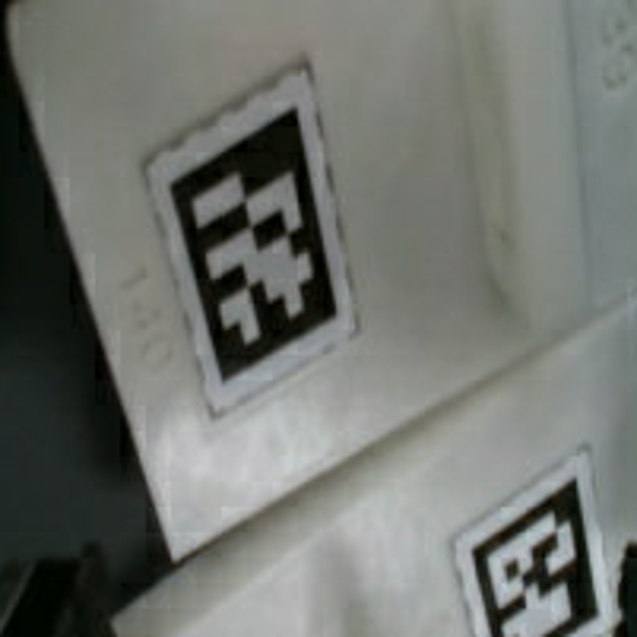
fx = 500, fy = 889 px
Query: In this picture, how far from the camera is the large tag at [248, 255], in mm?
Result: 78 mm
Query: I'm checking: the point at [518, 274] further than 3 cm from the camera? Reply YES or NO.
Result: YES
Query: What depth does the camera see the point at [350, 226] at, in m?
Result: 0.078 m
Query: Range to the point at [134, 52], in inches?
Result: 2.8 in
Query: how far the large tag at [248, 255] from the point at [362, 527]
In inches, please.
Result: 1.3 in
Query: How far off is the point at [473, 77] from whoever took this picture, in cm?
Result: 6.9 cm
